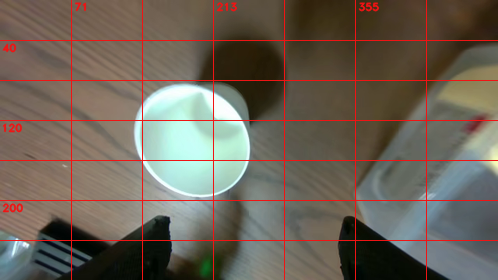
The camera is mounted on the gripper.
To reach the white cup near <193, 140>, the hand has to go left.
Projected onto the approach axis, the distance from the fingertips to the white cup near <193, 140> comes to 135 mm.
